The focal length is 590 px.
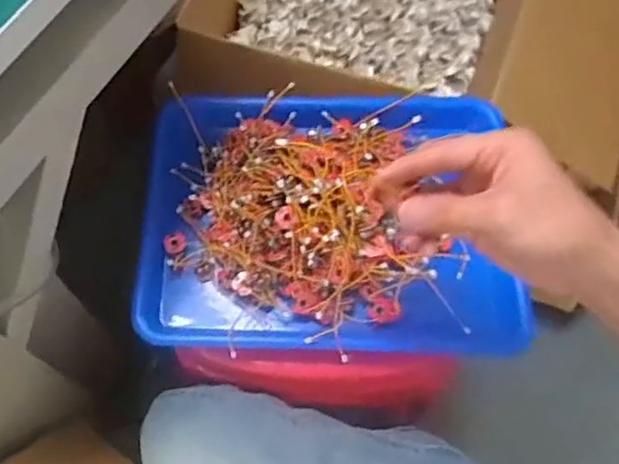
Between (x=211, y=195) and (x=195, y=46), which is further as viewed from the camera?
(x=195, y=46)

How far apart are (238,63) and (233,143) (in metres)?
0.236

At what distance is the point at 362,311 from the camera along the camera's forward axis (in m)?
0.527

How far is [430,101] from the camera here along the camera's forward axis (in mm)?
617

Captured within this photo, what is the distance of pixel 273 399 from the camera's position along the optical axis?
0.549 metres

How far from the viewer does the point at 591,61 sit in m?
1.033

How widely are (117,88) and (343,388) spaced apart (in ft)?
1.548

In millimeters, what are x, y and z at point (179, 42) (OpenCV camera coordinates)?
(-172, -248, 768)

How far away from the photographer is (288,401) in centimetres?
55.9

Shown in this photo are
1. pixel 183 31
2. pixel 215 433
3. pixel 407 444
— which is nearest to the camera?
pixel 215 433

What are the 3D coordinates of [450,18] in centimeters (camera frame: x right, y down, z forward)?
(24.0, -37.6, 111.4)

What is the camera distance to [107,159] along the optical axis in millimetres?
762

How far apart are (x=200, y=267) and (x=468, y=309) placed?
0.757 feet

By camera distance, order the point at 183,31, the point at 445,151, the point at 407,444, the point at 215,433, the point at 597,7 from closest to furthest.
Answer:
the point at 445,151
the point at 215,433
the point at 407,444
the point at 183,31
the point at 597,7

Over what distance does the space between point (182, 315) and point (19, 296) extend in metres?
0.154

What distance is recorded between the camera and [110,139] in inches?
29.85

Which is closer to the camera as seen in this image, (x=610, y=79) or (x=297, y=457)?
(x=297, y=457)

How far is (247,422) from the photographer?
1.636ft

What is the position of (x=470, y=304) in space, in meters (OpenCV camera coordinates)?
(0.130, 0.061, 0.520)

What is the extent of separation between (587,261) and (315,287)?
221 mm

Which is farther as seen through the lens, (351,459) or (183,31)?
(183,31)

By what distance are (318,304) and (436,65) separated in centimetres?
67.2

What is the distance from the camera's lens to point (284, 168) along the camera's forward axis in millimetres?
531
